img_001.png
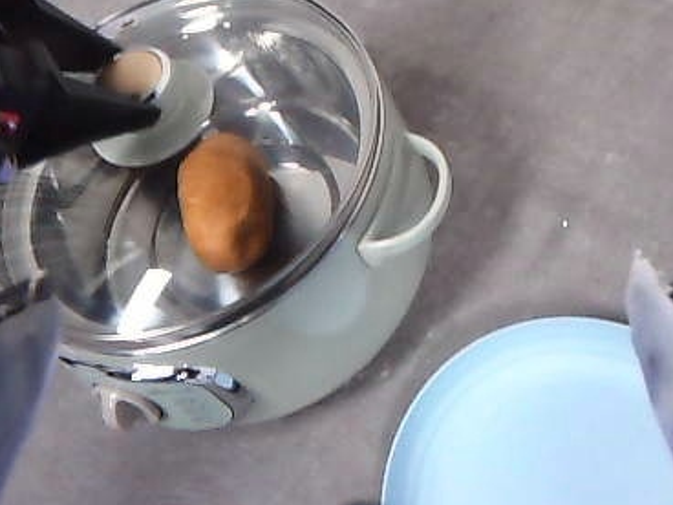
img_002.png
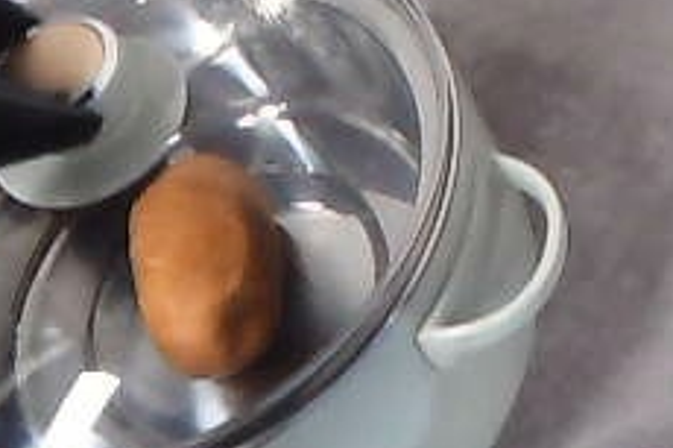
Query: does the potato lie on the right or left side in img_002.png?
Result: left
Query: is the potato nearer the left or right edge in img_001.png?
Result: left
